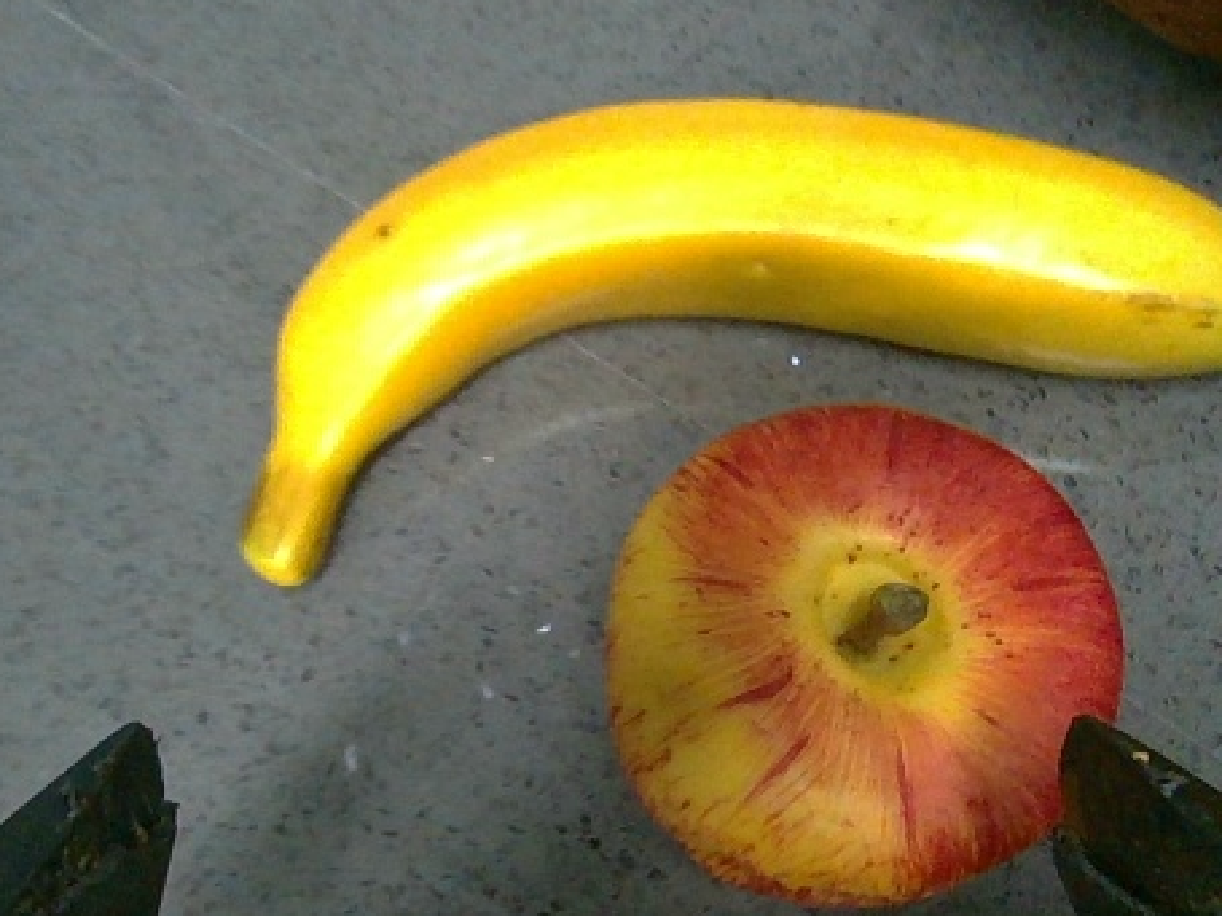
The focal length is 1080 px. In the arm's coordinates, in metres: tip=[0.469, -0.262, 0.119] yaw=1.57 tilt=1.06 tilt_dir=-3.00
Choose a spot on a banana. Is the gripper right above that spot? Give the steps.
Banana: pixel (914, 232)
Going straight down, the gripper lands at: (663, 902)
Gap right in the picture ≈ 0.053 m
Gap up in the picture ≈ 0.103 m
Picture right, in the arm's axes = (cos(yaw), sin(yaw)) = (cos(1.57), sin(1.57)) = (0.001, 1.000)
Picture up, in the arm's axes = (-sin(yaw), cos(yaw)) = (-1.000, 0.001)
Move = gap right · picture right + gap up · picture up = 0.053 · (0.001, 1.000) + 0.103 · (-1.000, 0.001) = (-0.103, 0.053) m
Target = tip + move = (0.469, -0.262) + (-0.103, 0.053) = (0.366, -0.209) m
Distance to move = √((-0.103)² + 0.053²) = 0.116 m
Lined up (within 0.02 m)? 0.116 ≥ 0.02, so no
